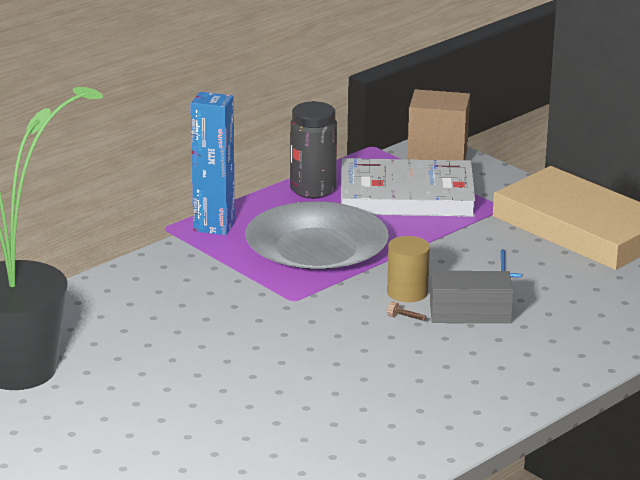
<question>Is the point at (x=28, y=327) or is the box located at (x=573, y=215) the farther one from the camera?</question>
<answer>The box located at (x=573, y=215)</answer>
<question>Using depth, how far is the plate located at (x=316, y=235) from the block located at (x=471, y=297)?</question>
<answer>About 0.29 metres</answer>
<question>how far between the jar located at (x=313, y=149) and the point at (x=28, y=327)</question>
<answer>About 0.59 metres</answer>
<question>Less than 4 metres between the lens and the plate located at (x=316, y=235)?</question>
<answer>Yes</answer>
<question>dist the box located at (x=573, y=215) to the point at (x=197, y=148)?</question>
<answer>About 0.50 metres</answer>
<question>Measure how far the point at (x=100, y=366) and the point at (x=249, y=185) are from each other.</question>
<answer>About 2.10 metres</answer>
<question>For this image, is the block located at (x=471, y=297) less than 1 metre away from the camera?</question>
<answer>No</answer>
